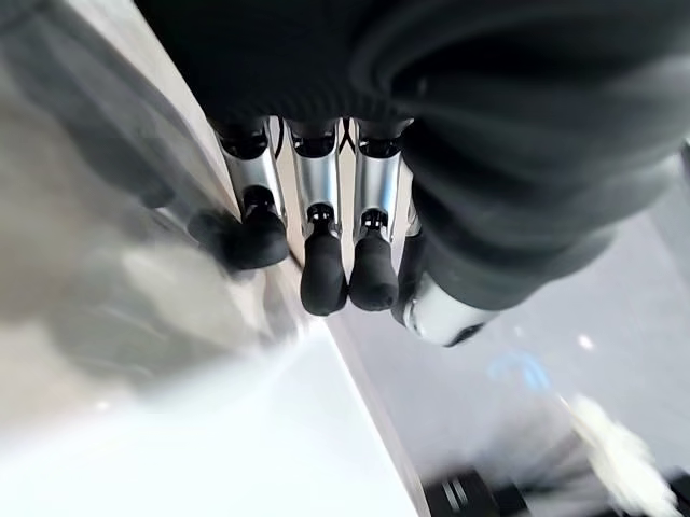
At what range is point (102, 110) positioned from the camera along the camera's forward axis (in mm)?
81

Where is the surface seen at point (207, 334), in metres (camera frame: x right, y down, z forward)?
(-0.037, 0.015, 0.086)

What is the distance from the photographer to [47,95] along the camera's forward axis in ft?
0.238

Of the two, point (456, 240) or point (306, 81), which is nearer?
point (306, 81)

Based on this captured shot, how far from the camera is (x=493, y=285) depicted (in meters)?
0.087

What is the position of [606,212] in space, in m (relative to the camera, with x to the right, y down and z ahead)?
(0.042, -0.011, 0.056)

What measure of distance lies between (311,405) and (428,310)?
0.061 meters

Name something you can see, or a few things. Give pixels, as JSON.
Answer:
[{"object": "basin", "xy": [217, 453]}]

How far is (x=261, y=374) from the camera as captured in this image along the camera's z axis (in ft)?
0.356

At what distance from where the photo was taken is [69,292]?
0.061 m

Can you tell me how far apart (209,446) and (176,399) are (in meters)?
0.015

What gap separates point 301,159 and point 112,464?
0.367 feet

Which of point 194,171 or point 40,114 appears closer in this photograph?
point 40,114

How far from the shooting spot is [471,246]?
0.258ft

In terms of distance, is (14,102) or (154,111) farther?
(154,111)

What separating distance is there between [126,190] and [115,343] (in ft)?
0.121

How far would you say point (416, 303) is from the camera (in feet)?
0.407

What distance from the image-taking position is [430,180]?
0.233 ft
